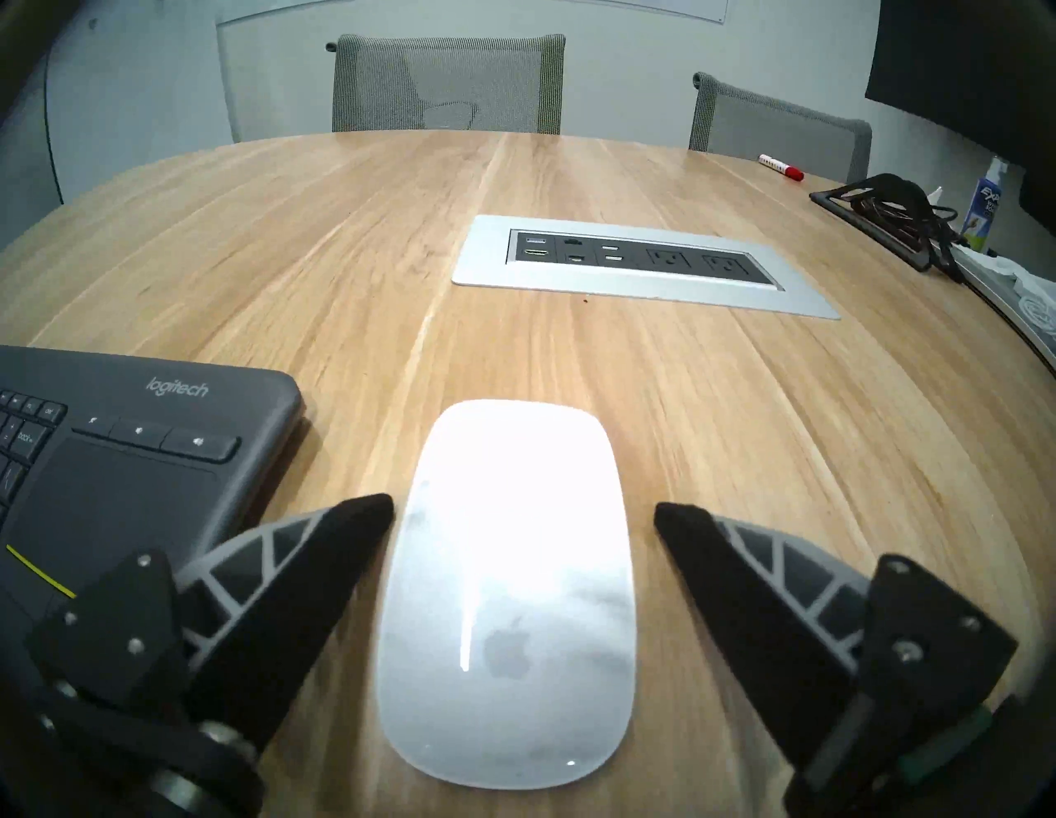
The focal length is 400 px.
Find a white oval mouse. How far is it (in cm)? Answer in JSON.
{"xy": [507, 634], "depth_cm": 8.4}
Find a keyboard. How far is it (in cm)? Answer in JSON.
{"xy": [126, 455], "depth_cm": 10.2}
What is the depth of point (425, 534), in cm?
10.1
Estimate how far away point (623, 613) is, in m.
0.091
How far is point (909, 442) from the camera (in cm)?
15.4
